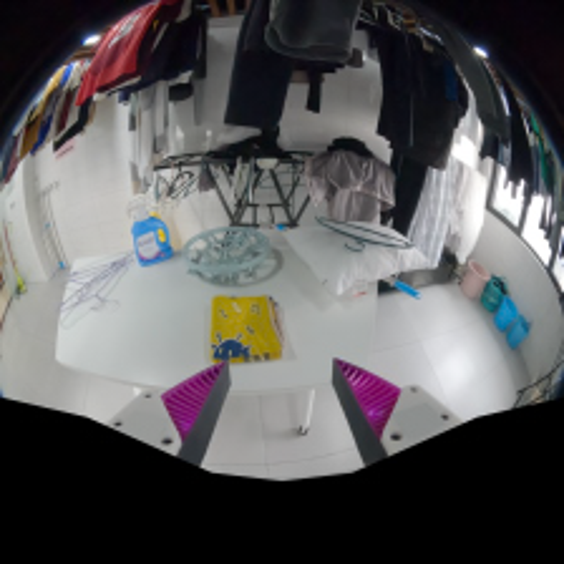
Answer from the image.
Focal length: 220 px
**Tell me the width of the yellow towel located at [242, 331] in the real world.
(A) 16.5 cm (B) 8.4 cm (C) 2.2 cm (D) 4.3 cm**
A

